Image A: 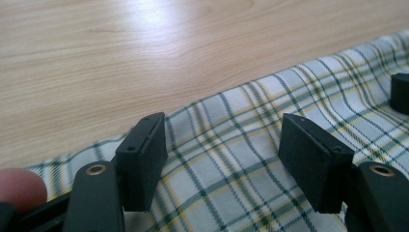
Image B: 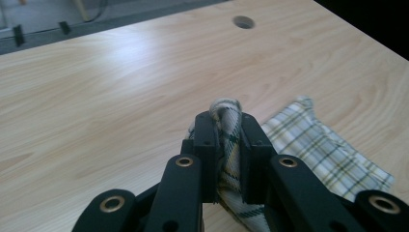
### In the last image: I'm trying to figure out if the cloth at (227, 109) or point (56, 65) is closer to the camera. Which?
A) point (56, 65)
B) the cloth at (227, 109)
B

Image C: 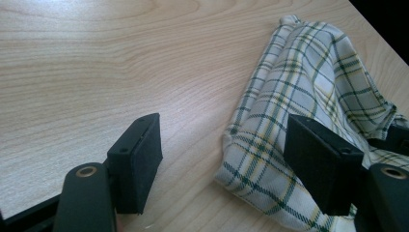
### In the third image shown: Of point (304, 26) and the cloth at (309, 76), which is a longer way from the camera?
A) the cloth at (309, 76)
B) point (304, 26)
B

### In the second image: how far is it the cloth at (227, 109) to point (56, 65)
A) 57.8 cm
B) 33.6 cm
B

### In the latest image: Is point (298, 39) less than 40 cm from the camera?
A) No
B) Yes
B

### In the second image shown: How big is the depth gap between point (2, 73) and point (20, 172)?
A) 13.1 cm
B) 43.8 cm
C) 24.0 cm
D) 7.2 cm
D

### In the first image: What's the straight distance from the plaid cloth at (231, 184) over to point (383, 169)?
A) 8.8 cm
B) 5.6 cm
B

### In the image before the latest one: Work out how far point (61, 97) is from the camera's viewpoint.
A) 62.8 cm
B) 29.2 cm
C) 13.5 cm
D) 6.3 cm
B

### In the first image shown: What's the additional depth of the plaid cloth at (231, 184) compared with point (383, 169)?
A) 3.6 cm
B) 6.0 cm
A

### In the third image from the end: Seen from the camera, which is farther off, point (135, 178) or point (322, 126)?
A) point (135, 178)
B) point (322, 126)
B

